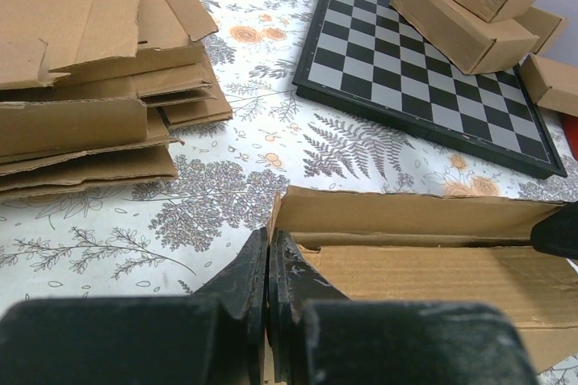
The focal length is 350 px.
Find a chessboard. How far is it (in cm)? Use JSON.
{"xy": [373, 72], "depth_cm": 40.4}
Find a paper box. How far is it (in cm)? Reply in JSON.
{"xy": [567, 89], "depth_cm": 43.5}
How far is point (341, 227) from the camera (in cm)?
15.8
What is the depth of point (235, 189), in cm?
28.6
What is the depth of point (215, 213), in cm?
26.9
